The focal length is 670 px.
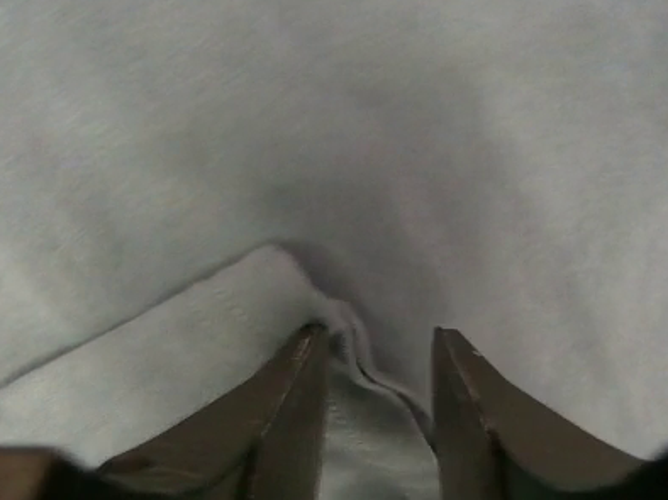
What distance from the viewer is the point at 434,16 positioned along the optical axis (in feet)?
0.443

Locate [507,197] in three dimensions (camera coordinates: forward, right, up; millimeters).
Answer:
(153, 40, 12)

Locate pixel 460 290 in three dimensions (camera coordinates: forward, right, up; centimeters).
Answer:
(15.9, 3.0, -1.0)

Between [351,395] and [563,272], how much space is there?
0.198 ft

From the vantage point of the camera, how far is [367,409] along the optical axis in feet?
0.527

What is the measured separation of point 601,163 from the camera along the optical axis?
15.3 cm

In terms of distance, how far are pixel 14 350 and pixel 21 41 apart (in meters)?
0.064

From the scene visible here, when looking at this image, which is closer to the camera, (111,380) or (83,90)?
(83,90)

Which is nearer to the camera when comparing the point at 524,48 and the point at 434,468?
the point at 524,48

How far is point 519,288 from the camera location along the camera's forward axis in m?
0.162

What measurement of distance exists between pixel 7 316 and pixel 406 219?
8.7 cm

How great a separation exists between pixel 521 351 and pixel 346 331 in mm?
49

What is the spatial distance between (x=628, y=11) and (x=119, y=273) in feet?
0.405

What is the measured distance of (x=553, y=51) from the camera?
0.465 feet

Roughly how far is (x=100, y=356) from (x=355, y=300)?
0.058m

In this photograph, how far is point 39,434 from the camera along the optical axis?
155 mm

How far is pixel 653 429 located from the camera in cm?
18.7

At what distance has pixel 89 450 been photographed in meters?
0.159

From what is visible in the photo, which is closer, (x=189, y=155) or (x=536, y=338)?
(x=189, y=155)

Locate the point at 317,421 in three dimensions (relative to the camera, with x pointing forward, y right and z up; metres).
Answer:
(0.132, -0.003, -0.034)

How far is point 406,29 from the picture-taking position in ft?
0.443
